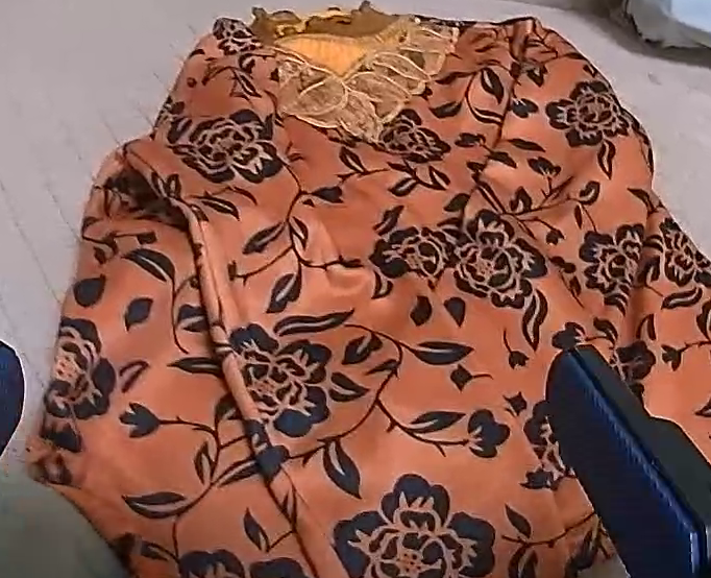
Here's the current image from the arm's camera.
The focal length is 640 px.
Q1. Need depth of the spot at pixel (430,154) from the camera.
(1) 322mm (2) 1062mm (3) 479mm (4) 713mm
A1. (3)

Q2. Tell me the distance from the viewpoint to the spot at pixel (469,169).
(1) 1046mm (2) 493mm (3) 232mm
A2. (2)

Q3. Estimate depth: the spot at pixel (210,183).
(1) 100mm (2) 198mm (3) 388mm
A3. (3)

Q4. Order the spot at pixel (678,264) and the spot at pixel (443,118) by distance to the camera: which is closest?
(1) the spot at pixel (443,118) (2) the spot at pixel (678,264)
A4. (2)

